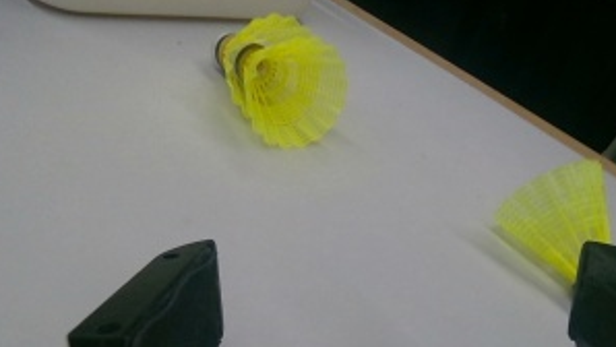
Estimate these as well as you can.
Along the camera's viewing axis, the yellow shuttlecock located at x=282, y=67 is 27.8 cm out.
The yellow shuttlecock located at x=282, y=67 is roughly 6.5 cm across.
